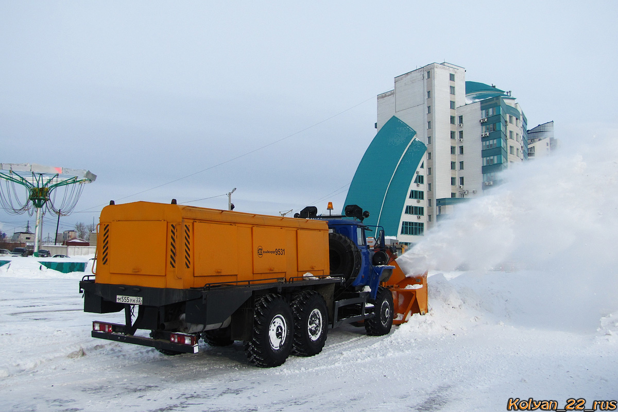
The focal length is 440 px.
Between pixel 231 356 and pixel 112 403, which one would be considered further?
pixel 231 356

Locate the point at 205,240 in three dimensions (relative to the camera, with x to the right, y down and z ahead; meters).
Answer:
(-1.59, 0.54, 6.72)

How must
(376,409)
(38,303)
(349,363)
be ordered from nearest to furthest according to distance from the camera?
(376,409), (349,363), (38,303)

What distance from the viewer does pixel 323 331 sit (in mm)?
8562

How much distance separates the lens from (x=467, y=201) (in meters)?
12.1

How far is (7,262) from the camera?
3041 cm

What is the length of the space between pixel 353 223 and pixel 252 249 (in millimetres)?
3912

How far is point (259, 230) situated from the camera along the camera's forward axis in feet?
25.3

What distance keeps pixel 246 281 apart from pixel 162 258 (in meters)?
1.39

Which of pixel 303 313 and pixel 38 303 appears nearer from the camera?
pixel 303 313

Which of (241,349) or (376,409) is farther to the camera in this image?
(241,349)

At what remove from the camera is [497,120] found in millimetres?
61031

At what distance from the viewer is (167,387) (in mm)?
6273

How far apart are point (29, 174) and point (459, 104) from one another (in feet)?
189

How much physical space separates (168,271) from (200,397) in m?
1.82

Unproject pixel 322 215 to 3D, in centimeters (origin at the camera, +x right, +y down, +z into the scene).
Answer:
(35, 25, 1164)

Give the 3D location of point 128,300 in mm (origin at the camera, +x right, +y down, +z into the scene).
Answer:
(-2759, 1445, 6668)

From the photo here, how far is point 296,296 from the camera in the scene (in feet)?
26.8

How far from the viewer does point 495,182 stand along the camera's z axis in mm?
56469

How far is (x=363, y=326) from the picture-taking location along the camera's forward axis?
482 inches

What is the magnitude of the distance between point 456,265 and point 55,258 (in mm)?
43393

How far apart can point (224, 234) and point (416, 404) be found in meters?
3.74

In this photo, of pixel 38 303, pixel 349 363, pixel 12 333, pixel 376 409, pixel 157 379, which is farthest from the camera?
pixel 38 303
